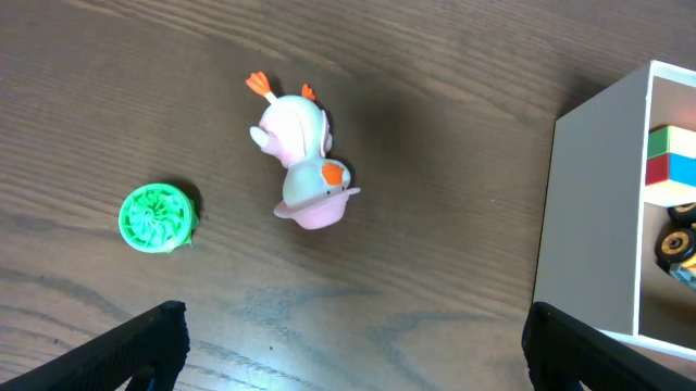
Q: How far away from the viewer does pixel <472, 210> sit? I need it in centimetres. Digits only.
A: 31.1
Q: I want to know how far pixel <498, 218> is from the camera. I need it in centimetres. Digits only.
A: 31.1
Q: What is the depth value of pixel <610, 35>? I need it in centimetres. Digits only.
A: 36.6
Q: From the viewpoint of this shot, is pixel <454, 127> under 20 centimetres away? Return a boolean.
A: false
